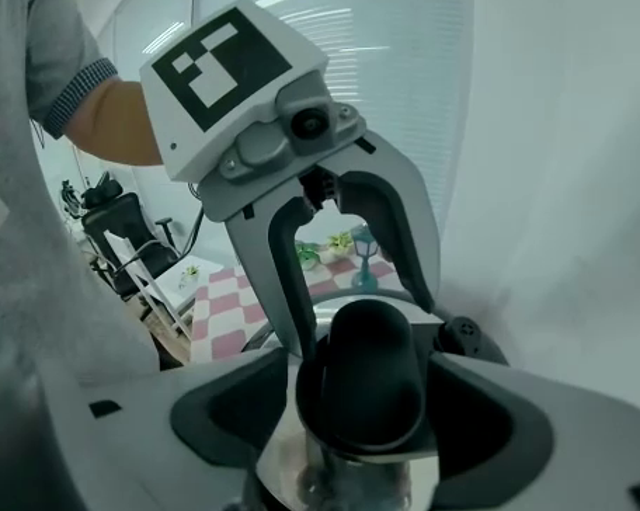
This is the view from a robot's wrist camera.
<question>Find the depth of the spot at pixel (x=277, y=115). (in millimetres)</question>
<answer>115</answer>
<question>Find the depth of the spot at pixel (x=493, y=105). (in millimetres)</question>
<answer>376</answer>
<question>Find the depth of the spot at pixel (x=527, y=216). (in millimetres)</question>
<answer>462</answer>
<question>Find the depth of the spot at pixel (x=527, y=180). (in millimetres)</question>
<answer>418</answer>
<question>Find the depth of the spot at pixel (x=303, y=72). (in millimetres)</question>
<answer>103</answer>
<question>Find the depth of the spot at pixel (x=508, y=191). (in millimetres)</question>
<answer>464</answer>
<question>I need the actual distance from the spot at pixel (x=527, y=180) to the spot at pixel (x=277, y=115), not the on-screen one. (in millimetres)</question>
<answer>697</answer>
